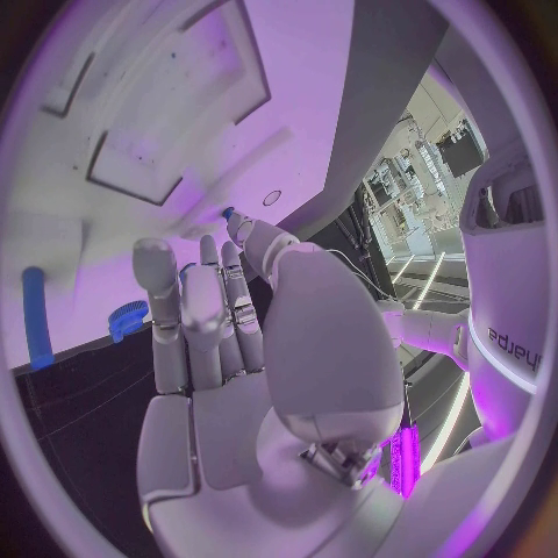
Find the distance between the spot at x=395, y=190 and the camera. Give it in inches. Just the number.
109.8
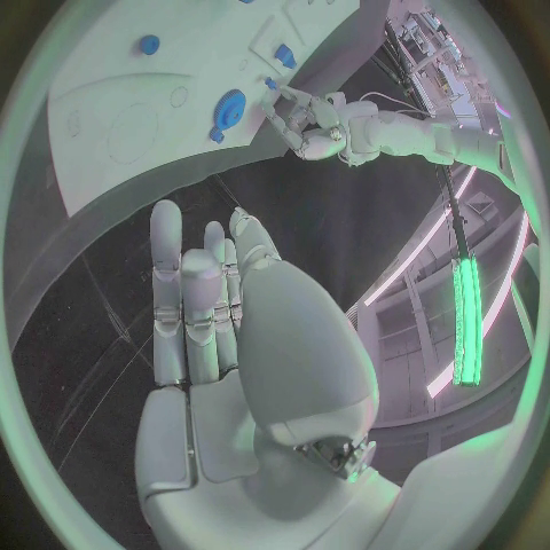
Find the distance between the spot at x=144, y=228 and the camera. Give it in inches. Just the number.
23.5
